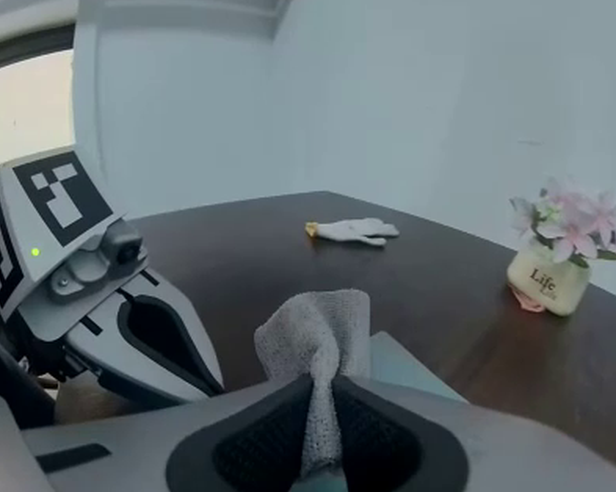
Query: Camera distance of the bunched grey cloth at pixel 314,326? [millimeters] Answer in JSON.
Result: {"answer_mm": 132}
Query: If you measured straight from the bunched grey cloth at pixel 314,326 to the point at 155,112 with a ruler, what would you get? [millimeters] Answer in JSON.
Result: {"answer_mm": 1417}
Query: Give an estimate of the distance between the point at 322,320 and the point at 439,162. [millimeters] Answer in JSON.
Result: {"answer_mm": 650}
